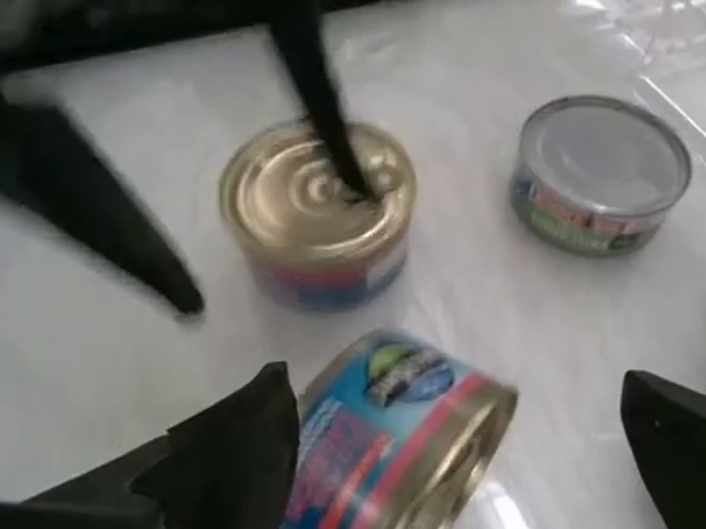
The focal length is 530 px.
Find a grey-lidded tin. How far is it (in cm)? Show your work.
Location: (601, 178)
Edges: (519, 161), (684, 191)
Apparent size = sqrt((684 - 519)^2 + (191 - 161)^2) = 168 px
True size: about 7.9 cm
Depth = focal length * true size / apparent size = 530 * 7.9 / 168 = 24.9 cm
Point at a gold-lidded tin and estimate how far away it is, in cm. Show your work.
Location: (324, 243)
Edges: (221, 212), (412, 217)
Apparent size = sqrt((412 - 221)^2 + (217 - 212)^2) = 191 px
True size: about 8.0 cm
Depth = focal length * true size / apparent size = 530 * 8.0 / 191 = 22.2 cm
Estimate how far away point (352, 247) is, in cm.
21.6
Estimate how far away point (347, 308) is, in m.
0.24
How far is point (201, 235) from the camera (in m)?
0.27
